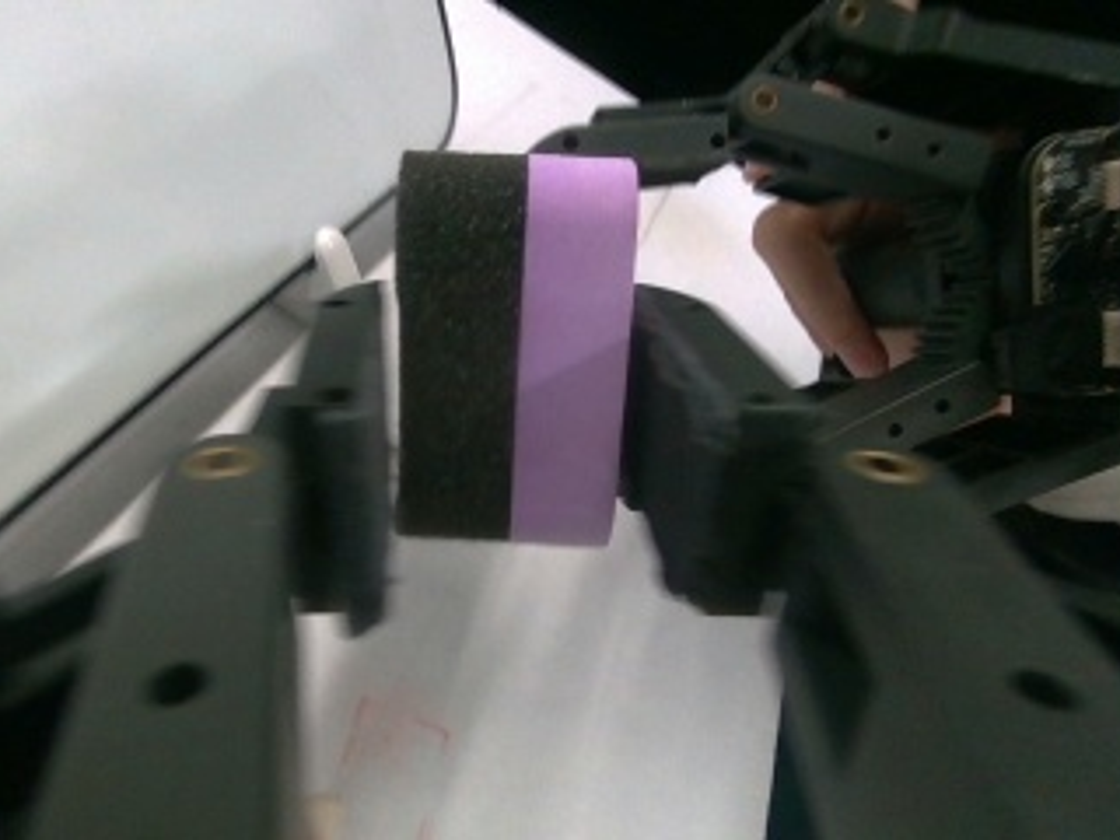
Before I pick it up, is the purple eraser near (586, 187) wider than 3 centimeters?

No.

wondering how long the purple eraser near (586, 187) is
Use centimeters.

Approximately 5 centimeters.

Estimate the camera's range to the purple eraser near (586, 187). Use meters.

Approximately 0.10 meters.

